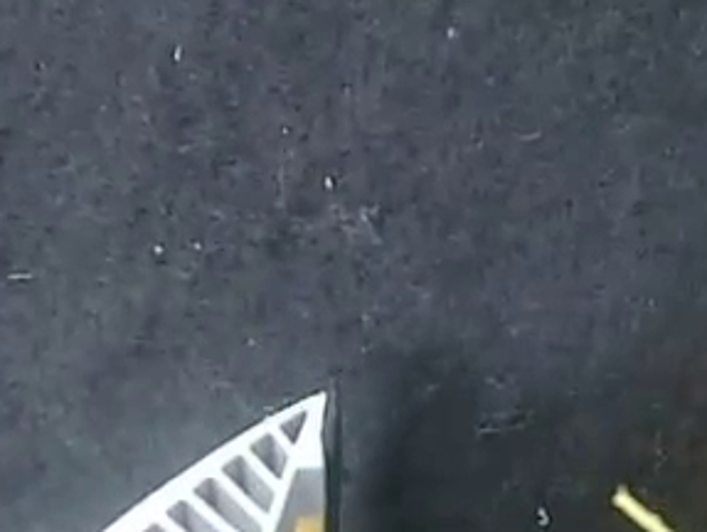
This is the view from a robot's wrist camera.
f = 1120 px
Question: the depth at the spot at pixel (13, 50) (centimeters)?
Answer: 14.5 cm

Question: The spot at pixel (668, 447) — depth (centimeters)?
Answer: 12.7 cm

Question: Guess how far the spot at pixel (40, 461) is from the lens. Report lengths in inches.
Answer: 5.6 in

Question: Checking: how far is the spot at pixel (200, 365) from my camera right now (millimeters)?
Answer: 138 mm

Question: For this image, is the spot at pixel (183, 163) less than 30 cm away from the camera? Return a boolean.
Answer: true

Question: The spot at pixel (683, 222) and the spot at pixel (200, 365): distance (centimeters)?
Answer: 6.0 cm

